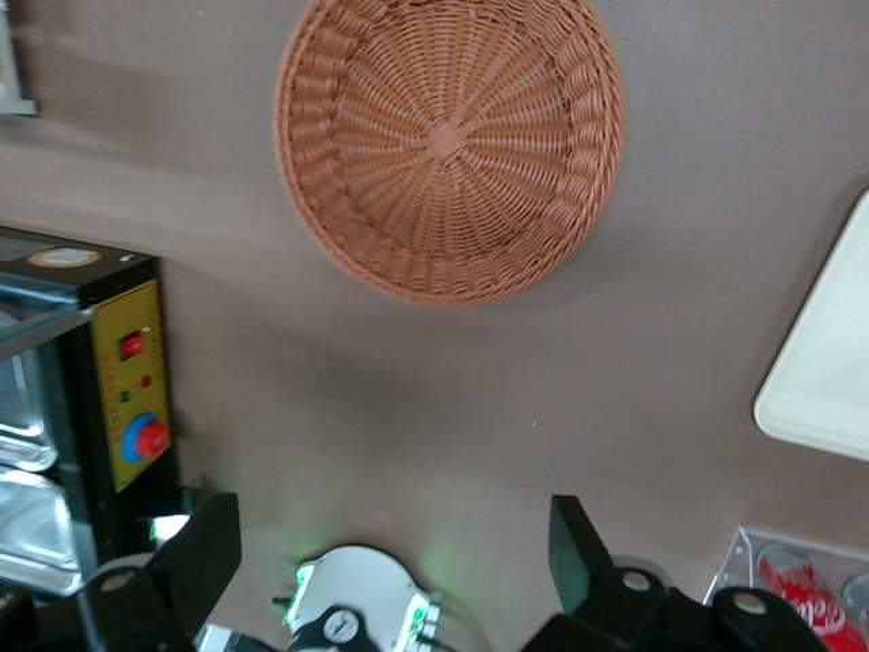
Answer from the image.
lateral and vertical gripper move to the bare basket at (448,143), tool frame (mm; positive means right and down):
[+24, -170]
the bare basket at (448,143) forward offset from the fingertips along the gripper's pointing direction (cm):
35
